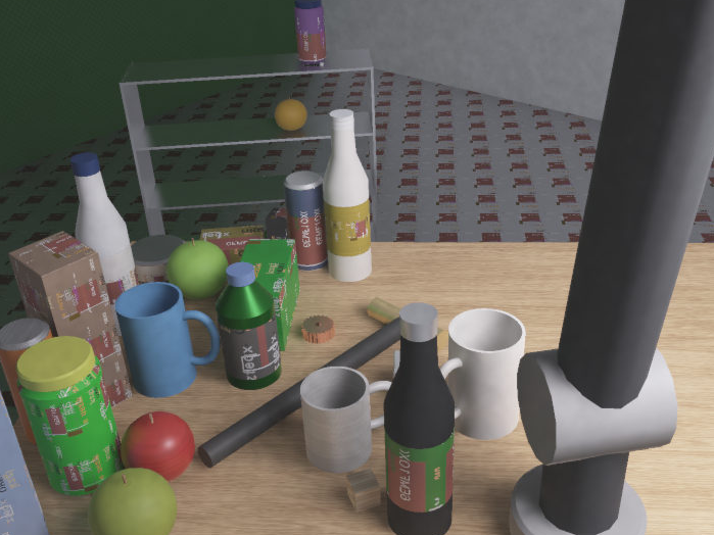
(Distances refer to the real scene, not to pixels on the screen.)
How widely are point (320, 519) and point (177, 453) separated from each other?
150mm

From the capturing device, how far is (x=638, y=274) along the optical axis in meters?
0.53

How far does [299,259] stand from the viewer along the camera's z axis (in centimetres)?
113.0

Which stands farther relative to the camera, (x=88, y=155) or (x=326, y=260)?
(x=326, y=260)

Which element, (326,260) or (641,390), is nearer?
(641,390)

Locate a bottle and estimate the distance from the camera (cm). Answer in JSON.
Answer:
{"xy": [419, 433], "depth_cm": 66.6}

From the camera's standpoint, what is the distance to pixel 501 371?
79.8 cm

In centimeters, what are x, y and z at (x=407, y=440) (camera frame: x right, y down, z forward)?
(4.1, 14.3, 67.4)

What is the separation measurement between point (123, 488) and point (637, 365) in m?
0.44

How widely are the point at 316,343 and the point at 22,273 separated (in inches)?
13.62

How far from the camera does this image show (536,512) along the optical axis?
71.5 centimetres

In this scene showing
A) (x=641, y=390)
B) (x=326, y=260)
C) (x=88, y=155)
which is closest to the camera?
(x=641, y=390)

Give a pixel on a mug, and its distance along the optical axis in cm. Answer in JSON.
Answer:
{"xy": [484, 372], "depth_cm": 79.8}

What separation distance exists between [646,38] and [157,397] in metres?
0.67

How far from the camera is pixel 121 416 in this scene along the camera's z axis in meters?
0.90

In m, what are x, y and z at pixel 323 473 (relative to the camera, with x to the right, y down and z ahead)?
(-0.034, 0.205, 0.814)

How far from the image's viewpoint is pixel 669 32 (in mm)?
430

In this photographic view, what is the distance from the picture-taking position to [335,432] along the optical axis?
2.574 ft

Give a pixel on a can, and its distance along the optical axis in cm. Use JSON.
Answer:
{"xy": [153, 256], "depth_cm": 112.7}

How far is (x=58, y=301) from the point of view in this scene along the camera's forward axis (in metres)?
0.82
